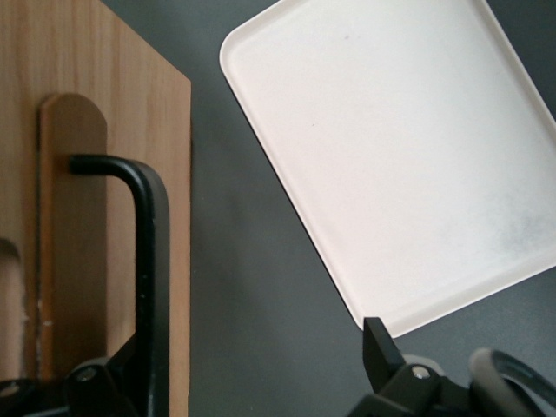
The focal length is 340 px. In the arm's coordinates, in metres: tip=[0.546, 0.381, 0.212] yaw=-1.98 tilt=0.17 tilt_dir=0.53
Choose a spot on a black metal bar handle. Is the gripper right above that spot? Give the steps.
Black metal bar handle: pixel (151, 360)
Where the gripper would land: (302, 250)
Offset right in the image ≈ -0.029 m
Offset up in the image ≈ 0.004 m
Image right, in the arm's axes = (cos(yaw), sin(yaw)) = (cos(-1.98), sin(-1.98)) = (-0.398, -0.917)
Image up, in the arm's axes = (-sin(yaw), cos(yaw)) = (0.917, -0.398)
Move = offset right × image right + offset up × image up = -0.029 × (-0.398, -0.917) + 0.004 × (0.917, -0.398) = (0.015, 0.025) m
New position = tip + move = (0.546, 0.381) + (0.015, 0.025) = (0.561, 0.406) m
Length of the move = √(0.015² + 0.025²) = 0.029 m
Lined up (within 0.02 m)? 0.029 ≥ 0.02, so no
